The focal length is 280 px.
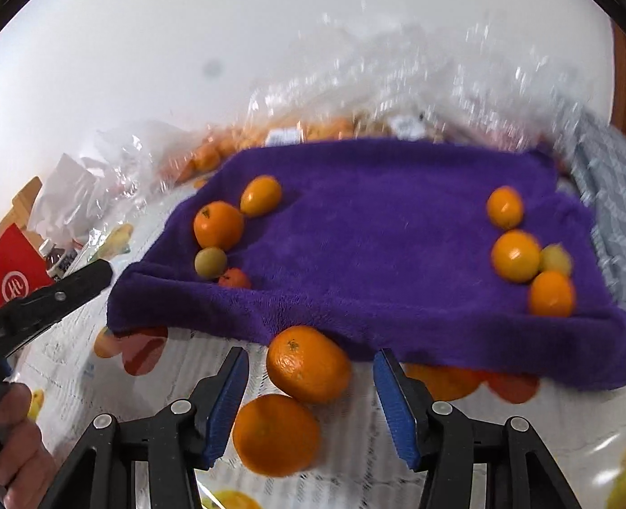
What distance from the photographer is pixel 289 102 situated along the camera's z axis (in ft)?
1.150

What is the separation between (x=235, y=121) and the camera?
0.388 metres

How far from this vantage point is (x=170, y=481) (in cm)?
4.0

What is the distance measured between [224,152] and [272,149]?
5.17 inches

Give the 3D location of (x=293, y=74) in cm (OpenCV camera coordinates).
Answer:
(-2.7, -25.9, 33.9)

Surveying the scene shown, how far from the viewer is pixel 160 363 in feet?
0.522

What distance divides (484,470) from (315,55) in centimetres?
45.4

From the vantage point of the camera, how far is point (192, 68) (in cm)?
37.4

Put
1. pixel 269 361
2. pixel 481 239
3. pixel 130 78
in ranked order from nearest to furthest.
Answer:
pixel 269 361 → pixel 481 239 → pixel 130 78

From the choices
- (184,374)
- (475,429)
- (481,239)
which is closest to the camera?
(475,429)

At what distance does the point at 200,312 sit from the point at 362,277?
4.16 inches

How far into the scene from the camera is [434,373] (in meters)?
0.127

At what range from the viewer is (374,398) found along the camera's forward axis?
0.412ft

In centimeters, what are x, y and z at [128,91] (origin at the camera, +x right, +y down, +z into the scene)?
(-36.9, -34.4, 40.0)

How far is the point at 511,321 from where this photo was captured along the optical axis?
101 millimetres

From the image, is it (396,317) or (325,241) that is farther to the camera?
(325,241)

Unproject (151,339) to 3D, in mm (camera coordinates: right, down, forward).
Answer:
(-121, 61, 175)

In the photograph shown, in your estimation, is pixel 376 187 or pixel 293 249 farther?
pixel 376 187

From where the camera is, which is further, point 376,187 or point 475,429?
point 376,187

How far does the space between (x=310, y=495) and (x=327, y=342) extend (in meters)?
0.076

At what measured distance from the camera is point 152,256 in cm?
19.4

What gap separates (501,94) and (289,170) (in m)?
0.270

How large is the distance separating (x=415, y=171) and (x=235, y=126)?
0.914 feet
